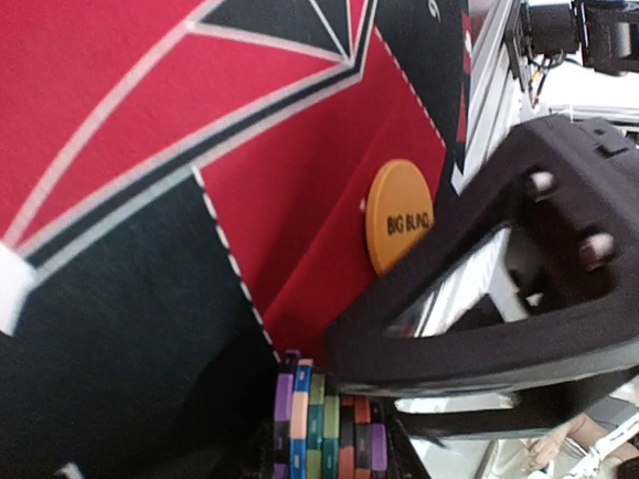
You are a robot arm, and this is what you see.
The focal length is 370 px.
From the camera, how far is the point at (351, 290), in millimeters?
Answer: Around 121 mm.
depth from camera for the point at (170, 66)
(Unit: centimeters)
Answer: Around 6.5 cm.
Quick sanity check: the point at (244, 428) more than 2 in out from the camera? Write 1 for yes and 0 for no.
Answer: 1
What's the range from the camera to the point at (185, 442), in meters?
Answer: Around 0.075 m.
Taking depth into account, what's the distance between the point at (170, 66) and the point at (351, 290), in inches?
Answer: Around 3.4 in.
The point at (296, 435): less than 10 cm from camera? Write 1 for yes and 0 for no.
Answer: 1
